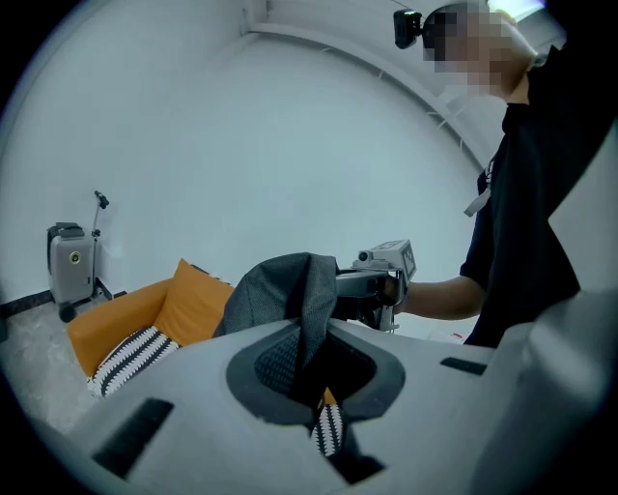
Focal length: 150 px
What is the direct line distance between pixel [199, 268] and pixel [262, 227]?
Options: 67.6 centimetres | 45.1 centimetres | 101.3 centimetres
45.1 centimetres
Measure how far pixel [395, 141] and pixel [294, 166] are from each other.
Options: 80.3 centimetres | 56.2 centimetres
80.3 centimetres
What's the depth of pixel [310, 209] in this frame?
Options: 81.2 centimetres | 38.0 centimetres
81.2 centimetres
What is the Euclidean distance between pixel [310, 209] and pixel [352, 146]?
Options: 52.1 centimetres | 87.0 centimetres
52.1 centimetres
